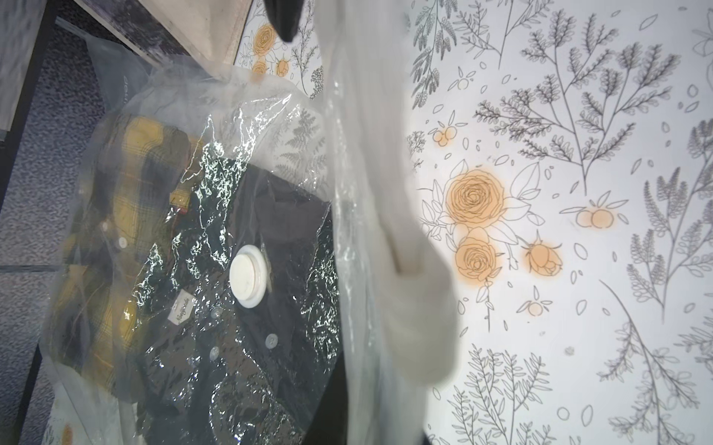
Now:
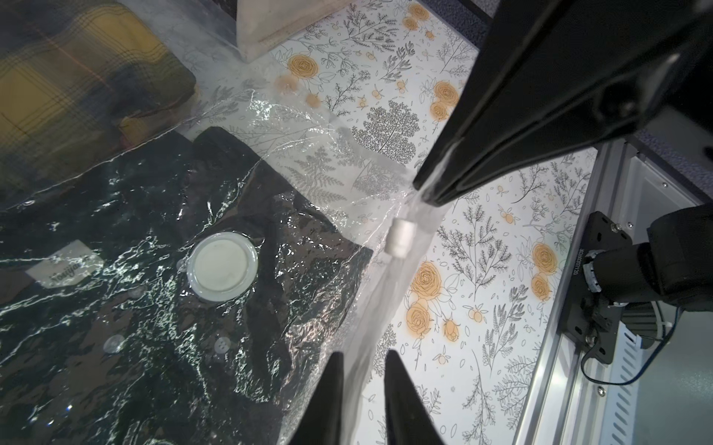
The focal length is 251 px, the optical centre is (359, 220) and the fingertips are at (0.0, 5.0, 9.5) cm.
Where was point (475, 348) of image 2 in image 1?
[607, 276]
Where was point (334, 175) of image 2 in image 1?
[320, 133]
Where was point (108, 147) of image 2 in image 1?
[172, 219]
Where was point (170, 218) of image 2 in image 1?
[213, 254]
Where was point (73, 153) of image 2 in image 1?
[158, 237]
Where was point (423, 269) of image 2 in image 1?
[466, 185]
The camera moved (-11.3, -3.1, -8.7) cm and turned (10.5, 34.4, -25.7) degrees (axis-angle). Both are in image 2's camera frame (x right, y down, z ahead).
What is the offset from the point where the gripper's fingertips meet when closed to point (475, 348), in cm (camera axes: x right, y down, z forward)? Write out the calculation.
Match in image 1: (607, 276)
Lens distortion: small
With the camera's turn undone = (607, 276) rotated by (-10.5, -34.4, 25.7) degrees = (372, 359)
Parallax in x = 372 − 475 = -103 px
Pixels from centre = 372 − 359 = 13 px
Depth = (focal length × move right − pixels from centre × move ahead) ÷ parallax = (251 × (-11.3) − 13 × (-8.7)) ÷ (-103) = (-2836.3 − (-113.1)) ÷ (-103) = -2723.2 ÷ (-103) = 26.4 cm
Right of the camera ≈ 12.2 cm
Down from the camera ≈ 12.7 cm
From the fingertips = (right, down, depth) − fingertips = (12.2, 12.7, 26.4) − (0.0, 5.0, 9.5) = (12.2, 7.7, 16.9) cm
Would closing now pinch that exact spot? no
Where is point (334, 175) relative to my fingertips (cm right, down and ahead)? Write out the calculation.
Match in image 1: (320, 133)
Lens distortion: small
With the camera's turn undone = (320, 133) rotated by (-10.5, -34.4, 25.7) degrees = (187, 117)
Parallax in x = 187 − 334 = -147 px
Pixels from centre = 187 − 359 = -172 px
Depth = (focal length × move right − pixels from centre × move ahead) ÷ parallax = (251 × (-11.3) − (-172) × (-8.7)) ÷ (-147) = (-2836.3 − 1496.4) ÷ (-147) = -4332.7 ÷ (-147) = 29.5 cm
Right of the camera ≈ -3.0 cm
Down from the camera ≈ -5.0 cm
From the fingertips = (right, down, depth) − fingertips = (-3.0, -5.0, 29.5) − (0.0, 5.0, 9.5) = (-3.0, -10.0, 20.0) cm
Would closing now pinch that exact spot? no
